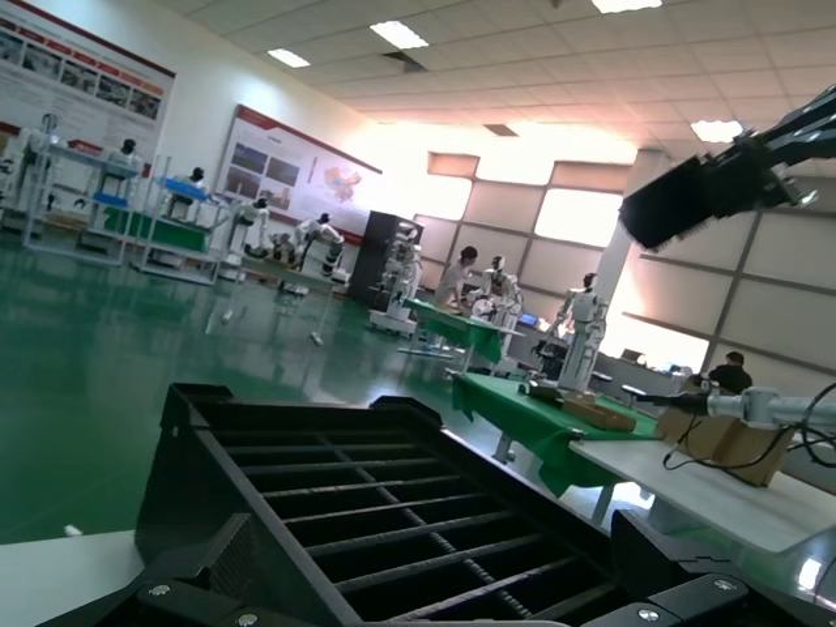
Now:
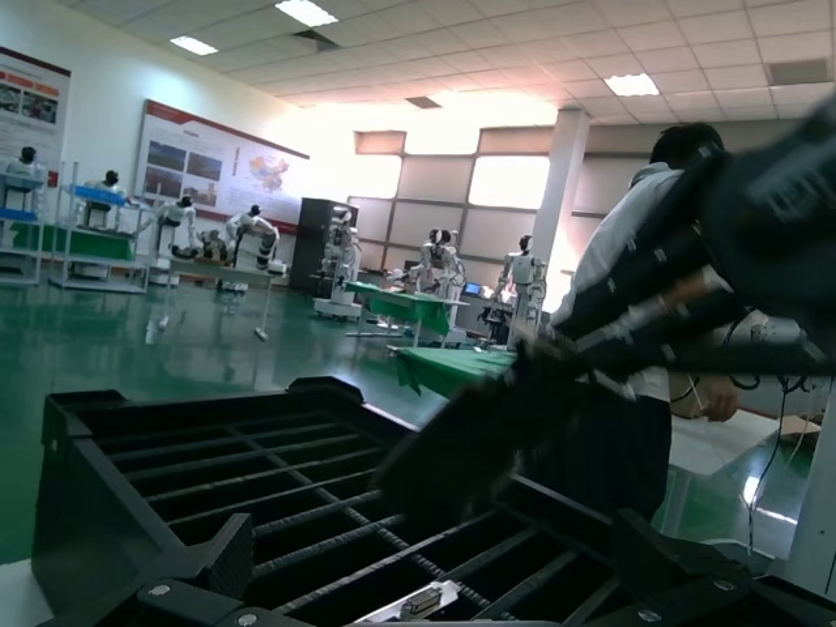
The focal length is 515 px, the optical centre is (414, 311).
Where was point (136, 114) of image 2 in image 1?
[227, 117]
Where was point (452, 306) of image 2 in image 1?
[507, 335]
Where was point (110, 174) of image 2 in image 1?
[197, 170]
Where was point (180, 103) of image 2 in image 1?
[269, 110]
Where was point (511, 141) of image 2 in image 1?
[585, 176]
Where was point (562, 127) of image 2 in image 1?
[639, 167]
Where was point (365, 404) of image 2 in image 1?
[444, 429]
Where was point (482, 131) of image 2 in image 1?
[557, 163]
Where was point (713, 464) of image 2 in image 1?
[780, 541]
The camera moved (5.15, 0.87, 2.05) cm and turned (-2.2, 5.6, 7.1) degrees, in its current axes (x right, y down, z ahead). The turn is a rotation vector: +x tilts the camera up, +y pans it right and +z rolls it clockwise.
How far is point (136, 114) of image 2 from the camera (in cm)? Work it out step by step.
Match in image 1: (227, 117)
Lens distortion: small
Without the rotation = (227, 117) rotated by (2.2, -5.6, -7.1) degrees = (139, 114)
Disparity in x = 139 - 136 = 3 px, too small to triangulate
Depth ≈ 672.2 cm
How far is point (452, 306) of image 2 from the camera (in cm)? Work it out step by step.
Match in image 1: (507, 335)
Lens distortion: small
Without the rotation = (507, 335) rotated by (2.2, -5.6, -7.1) degrees = (457, 307)
Disparity in x = 457 - 452 = 5 px, too small to triangulate
Depth ≈ 600.5 cm
